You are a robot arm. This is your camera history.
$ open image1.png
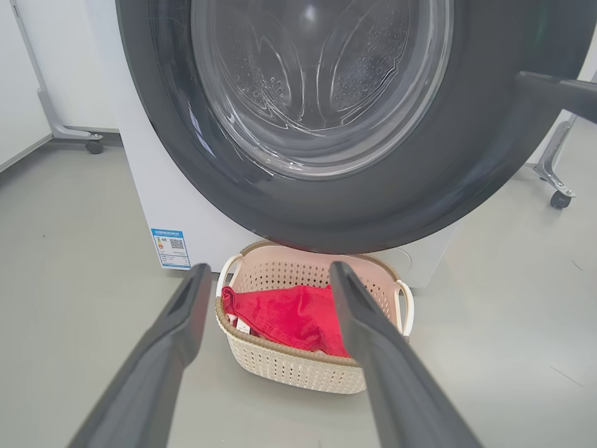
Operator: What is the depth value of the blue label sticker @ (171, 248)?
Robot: I'd say 0.633 meters.
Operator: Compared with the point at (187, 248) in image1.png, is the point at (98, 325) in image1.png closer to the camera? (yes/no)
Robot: Yes
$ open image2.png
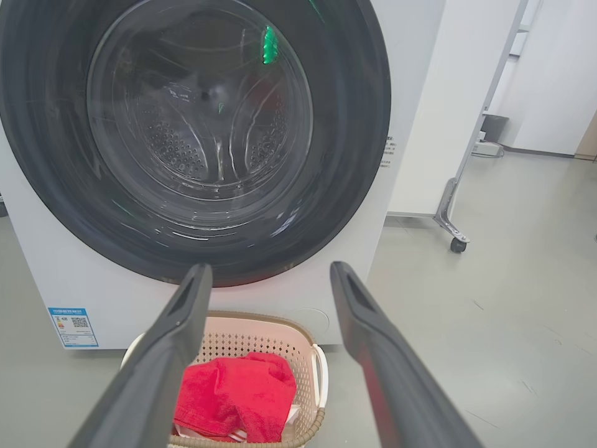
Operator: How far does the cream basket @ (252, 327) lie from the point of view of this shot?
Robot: Maybe 0.547 meters.
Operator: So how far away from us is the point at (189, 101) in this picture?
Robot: It's 0.451 meters away.
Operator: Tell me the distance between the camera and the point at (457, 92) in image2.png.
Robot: 1.113 meters from the camera.
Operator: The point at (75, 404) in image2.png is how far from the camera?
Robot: The point at (75, 404) in image2.png sits about 0.454 meters away.
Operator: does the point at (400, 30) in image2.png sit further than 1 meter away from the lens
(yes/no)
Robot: No
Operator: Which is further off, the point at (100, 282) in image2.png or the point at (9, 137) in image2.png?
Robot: My answer is the point at (100, 282) in image2.png.
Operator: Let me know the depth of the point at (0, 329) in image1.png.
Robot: Depth: 0.466 meters.
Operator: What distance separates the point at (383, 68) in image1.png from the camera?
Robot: Maybe 0.459 meters.
